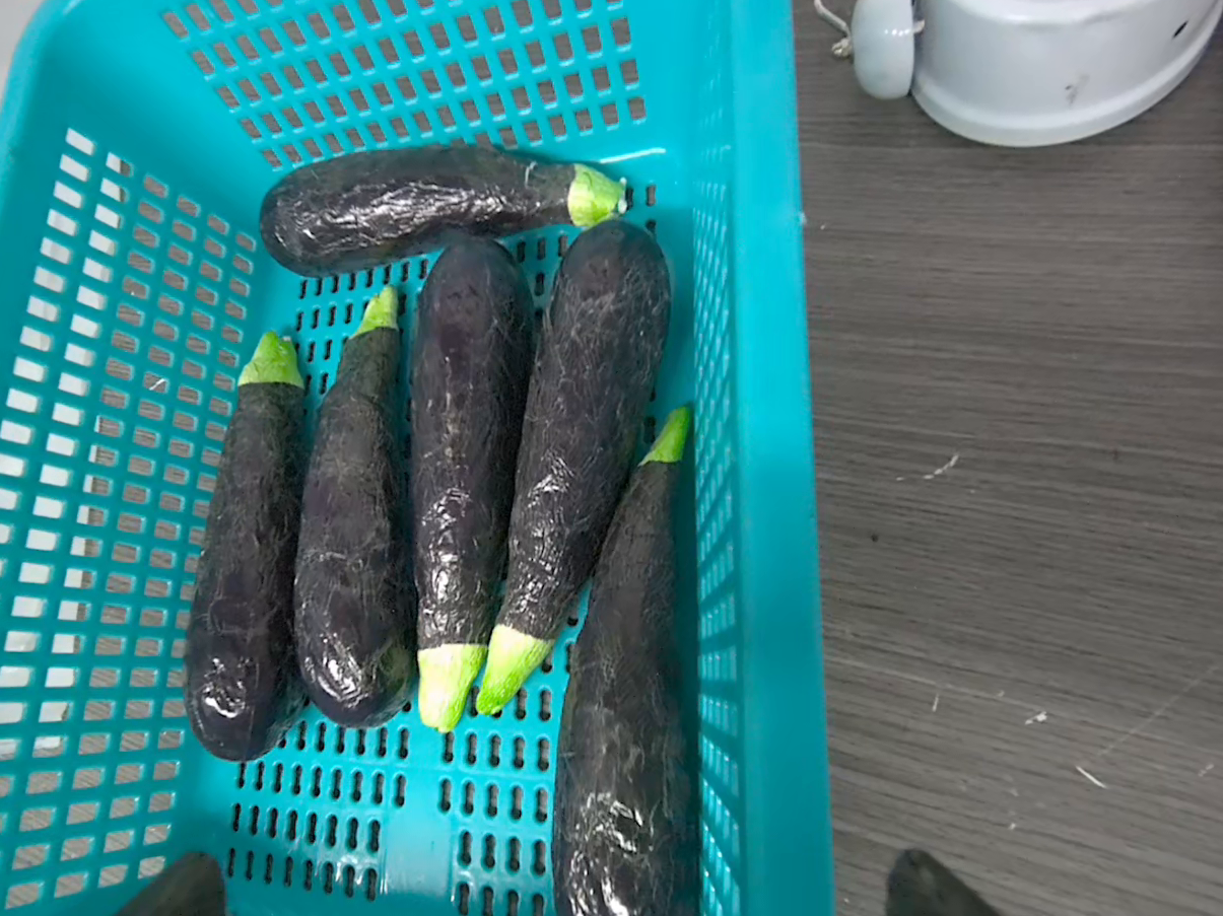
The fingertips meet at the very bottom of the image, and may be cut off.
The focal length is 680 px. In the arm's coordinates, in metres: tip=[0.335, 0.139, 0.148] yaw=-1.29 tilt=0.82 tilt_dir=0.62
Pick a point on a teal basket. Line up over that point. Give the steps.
Teal basket: pixel (752, 511)
Where the gripper would land: (697, 802)
Gap right in the image ~ 0.025 m
Gap up in the image ~ 0.055 m
Image right, in the arm's axes = (cos(yaw), sin(yaw)) = (cos(-1.29), sin(-1.29)) = (0.277, -0.961)
Image up, in the arm's axes = (-sin(yaw), cos(yaw)) = (0.961, 0.277)
Move = gap right * image right + gap up * image up = 0.025 * (0.277, -0.961) + 0.055 * (0.961, 0.277) = (0.060, -0.009) m
Target = tip + move = (0.335, 0.139) + (0.060, -0.009) = (0.395, 0.130) m
Length of the move = sqrt(0.060**2 + (-0.009)**2) = 0.061 m
Lined up before moving (within 0.02 m)? 0.061 >= 0.02, so no
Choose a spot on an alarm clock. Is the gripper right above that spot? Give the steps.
Alarm clock: pixel (1079, 7)
Where the gripper would land: (697, 802)
Gap right in the image ~ 0.117 m
Gap up in the image ~ 0.194 m
Image right, in the arm's axes = (cos(yaw), sin(yaw)) = (cos(-1.29), sin(-1.29)) = (0.277, -0.961)
Image up, in the arm's axes = (-sin(yaw), cos(yaw)) = (0.961, 0.277)
Move = gap right * image right + gap up * image up = 0.117 * (0.277, -0.961) + 0.194 * (0.961, 0.277) = (0.219, -0.059) m
Target = tip + move = (0.335, 0.139) + (0.219, -0.059) = (0.554, 0.080) m
Length of the move = sqrt(0.219**2 + (-0.059)**2) = 0.227 m
Lined up (within 0.02 m)? 0.227 >= 0.02, so no
